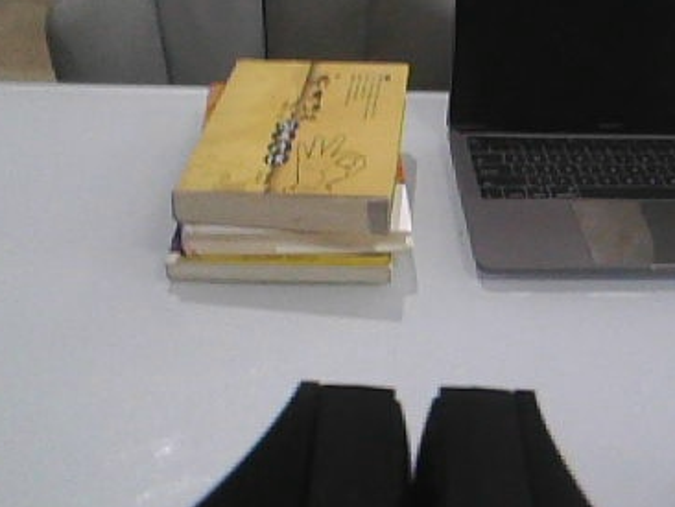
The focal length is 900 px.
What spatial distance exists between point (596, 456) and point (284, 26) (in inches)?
30.63

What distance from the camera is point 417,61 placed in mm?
1063

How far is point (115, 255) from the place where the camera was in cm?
65.6

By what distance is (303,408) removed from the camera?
109 millimetres

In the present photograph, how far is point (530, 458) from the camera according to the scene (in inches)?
3.86

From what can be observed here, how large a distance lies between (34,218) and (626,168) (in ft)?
1.539

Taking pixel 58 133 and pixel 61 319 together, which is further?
pixel 58 133

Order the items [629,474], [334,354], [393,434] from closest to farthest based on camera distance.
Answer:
[393,434], [629,474], [334,354]

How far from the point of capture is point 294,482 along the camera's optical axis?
0.094 meters

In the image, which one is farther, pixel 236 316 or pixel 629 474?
pixel 236 316

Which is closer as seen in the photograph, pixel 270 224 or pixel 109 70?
pixel 270 224

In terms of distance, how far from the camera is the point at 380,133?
0.662 metres

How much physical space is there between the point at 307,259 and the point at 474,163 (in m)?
0.200

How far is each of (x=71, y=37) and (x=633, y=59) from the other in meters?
0.585

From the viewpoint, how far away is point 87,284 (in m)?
0.628

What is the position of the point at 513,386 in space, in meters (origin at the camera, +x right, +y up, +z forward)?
(0.108, -0.081, 0.547)

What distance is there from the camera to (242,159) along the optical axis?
0.636 m

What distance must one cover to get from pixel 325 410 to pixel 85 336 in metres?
0.502

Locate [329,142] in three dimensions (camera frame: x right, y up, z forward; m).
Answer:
(-0.006, 0.080, 0.652)

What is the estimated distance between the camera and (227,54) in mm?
1124

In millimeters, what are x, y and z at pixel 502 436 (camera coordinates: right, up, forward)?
(19, -21, 101)

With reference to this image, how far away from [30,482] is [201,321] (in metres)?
0.149

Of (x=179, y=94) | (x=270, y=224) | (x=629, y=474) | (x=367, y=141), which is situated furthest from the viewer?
(x=179, y=94)
